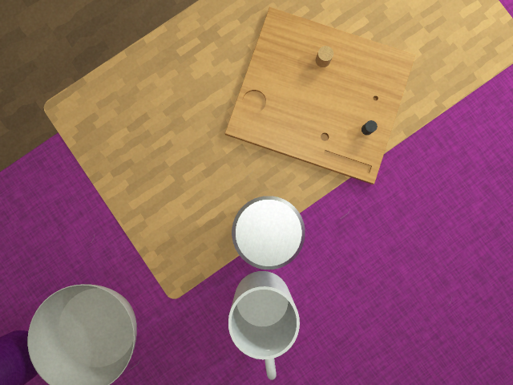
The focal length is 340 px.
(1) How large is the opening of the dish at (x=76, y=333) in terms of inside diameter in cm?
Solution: 12.3
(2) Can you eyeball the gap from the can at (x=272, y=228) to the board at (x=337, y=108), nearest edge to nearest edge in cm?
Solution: 6.4
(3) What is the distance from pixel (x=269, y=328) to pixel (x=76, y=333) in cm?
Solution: 24.8
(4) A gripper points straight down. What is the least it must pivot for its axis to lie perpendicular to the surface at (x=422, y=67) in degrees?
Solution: 0
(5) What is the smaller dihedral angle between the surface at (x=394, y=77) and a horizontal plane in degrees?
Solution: 0
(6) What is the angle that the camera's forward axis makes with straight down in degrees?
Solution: 4
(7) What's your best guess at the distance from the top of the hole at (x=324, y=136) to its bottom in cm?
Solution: 0.7
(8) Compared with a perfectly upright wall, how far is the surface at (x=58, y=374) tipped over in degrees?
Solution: 16
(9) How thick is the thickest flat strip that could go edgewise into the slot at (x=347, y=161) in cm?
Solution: 1.1
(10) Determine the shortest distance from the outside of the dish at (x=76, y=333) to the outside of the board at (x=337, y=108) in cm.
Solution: 24.0
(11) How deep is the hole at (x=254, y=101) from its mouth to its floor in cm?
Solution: 0.4
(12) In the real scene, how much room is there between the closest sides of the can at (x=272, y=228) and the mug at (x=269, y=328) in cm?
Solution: 1.9
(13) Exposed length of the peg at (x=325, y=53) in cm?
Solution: 1.9
